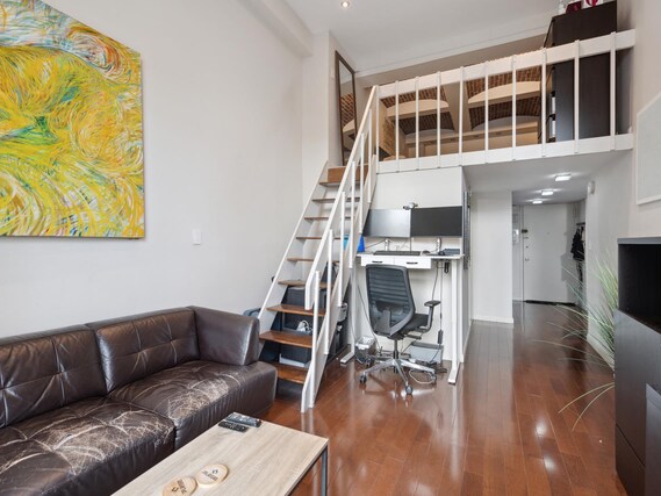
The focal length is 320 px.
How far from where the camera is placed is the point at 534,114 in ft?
15.4

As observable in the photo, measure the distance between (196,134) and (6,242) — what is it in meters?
1.56

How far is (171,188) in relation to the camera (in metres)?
2.64

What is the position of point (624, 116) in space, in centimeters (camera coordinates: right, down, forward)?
(281, -125, 300)

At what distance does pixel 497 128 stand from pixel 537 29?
145cm

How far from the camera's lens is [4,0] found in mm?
1733

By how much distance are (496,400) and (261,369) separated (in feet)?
6.19

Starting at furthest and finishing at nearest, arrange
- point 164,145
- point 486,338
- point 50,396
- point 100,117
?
point 486,338, point 164,145, point 100,117, point 50,396

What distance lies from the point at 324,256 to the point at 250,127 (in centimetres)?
163

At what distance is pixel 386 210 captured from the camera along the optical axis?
12.1ft

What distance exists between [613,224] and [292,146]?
3.72 metres

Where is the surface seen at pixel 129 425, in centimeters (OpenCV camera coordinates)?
(-92, 82, 151)

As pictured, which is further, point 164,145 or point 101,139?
point 164,145

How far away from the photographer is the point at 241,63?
339 centimetres

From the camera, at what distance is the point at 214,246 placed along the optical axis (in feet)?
9.99

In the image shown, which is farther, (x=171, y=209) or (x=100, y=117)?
(x=171, y=209)

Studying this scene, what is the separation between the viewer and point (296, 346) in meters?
2.88

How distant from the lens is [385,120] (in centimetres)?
464

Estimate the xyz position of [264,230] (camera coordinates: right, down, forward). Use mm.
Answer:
(-744, -197, 3675)

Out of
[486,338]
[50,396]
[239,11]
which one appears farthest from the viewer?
[486,338]

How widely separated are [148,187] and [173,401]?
155 cm

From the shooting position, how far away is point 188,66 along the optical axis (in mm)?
2810

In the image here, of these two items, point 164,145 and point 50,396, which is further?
point 164,145
